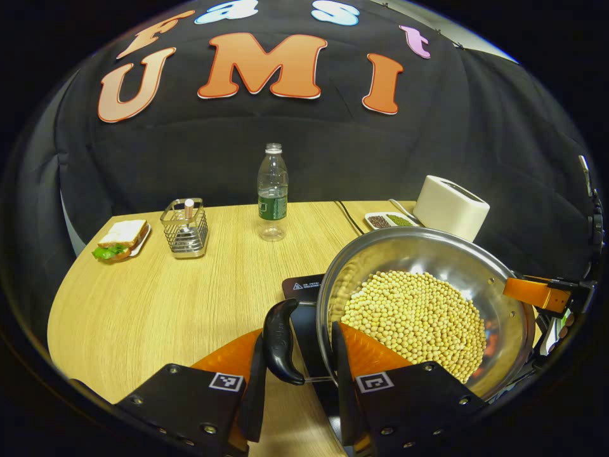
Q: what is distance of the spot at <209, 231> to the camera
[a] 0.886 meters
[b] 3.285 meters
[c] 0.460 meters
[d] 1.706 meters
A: c
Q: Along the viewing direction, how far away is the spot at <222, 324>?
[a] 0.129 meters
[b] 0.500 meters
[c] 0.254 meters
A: c
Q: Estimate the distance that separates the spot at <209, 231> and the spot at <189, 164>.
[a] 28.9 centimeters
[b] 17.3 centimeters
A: a
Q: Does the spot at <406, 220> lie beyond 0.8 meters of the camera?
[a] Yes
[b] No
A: b
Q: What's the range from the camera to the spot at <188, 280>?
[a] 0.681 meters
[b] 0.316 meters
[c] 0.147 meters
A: b
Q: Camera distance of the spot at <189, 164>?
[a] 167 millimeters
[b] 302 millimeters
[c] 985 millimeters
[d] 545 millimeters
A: d
